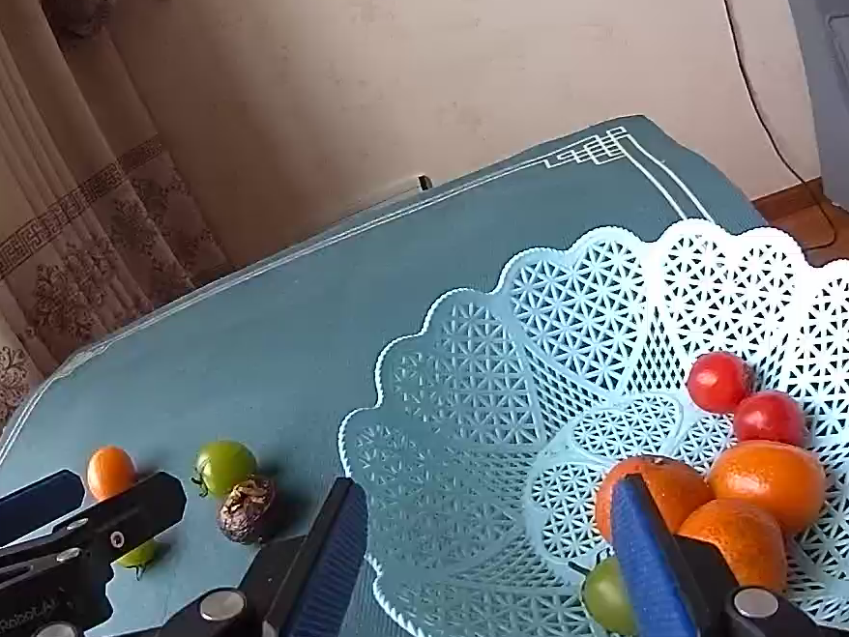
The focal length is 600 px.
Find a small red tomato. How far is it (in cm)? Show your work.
Pixel: (717, 382)
Endpoints: (717, 352), (717, 413)
Apparent span = 413 - 352 = 61 px
Real span ≈ 2.5 cm
Depth = focal length · real span / apparent span = 600 · 2.5 / 61 = 24.6 cm
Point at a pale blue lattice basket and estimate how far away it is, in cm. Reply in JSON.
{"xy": [485, 443], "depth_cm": 25.3}
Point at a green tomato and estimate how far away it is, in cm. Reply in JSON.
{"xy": [222, 465], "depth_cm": 30.0}
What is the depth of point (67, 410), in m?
0.503
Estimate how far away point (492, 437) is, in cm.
25.6
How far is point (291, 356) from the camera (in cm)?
42.3
